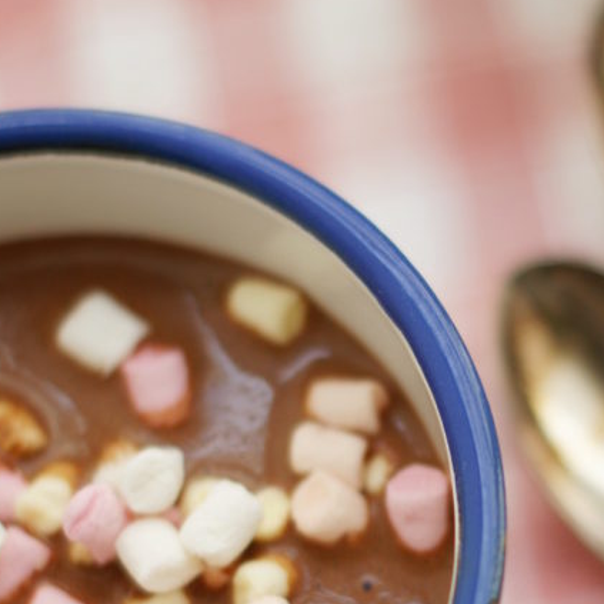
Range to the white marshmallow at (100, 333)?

0.311 m

